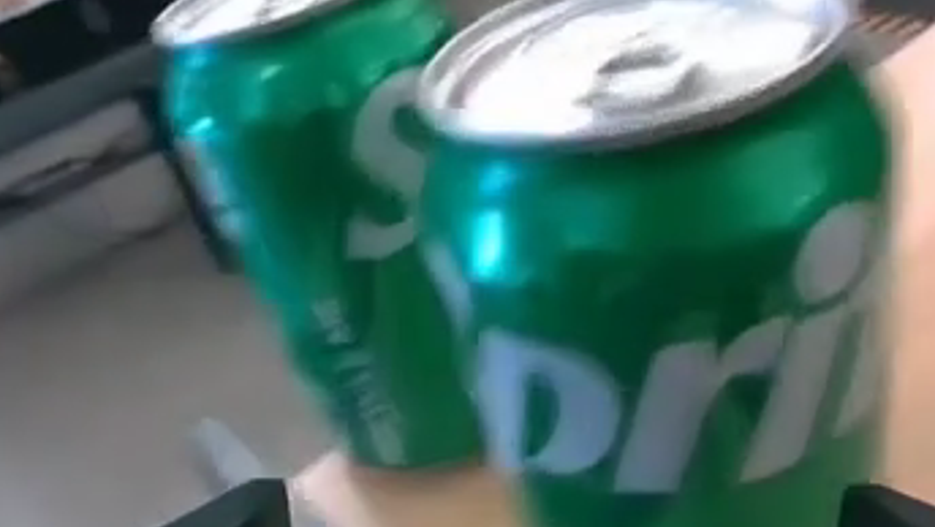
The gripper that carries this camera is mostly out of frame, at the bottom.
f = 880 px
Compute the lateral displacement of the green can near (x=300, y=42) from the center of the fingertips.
Left by 4.5 cm
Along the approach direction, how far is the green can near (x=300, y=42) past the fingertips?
8.0 cm
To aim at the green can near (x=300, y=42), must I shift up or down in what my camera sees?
Up
